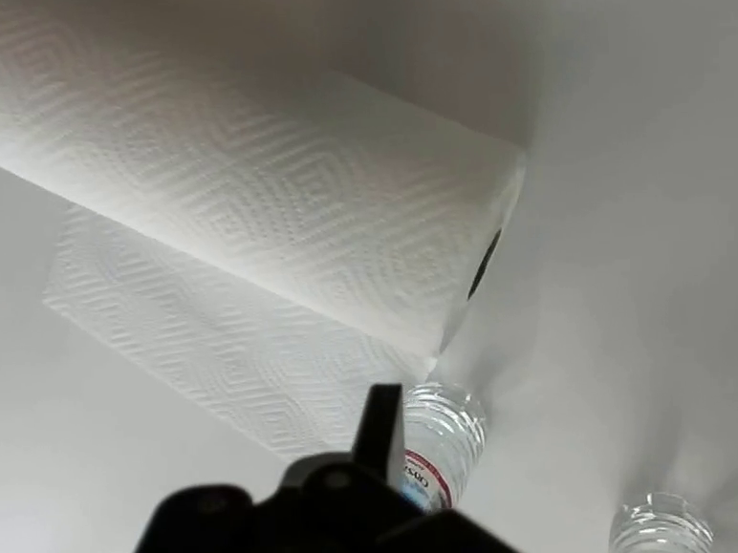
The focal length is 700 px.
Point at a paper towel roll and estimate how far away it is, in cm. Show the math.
Location: (329, 192)
Opposite edges: (163, 243), (250, 45)
Apparent size = sqrt((250 - 163)^2 + (243 - 45)^2) = 216 px
Real size: about 11.0 cm
Depth = focal length * real size / apparent size = 700 * 11.0 / 216 = 35.6 cm
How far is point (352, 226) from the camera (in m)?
0.328
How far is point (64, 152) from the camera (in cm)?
34.5
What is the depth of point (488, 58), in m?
0.400
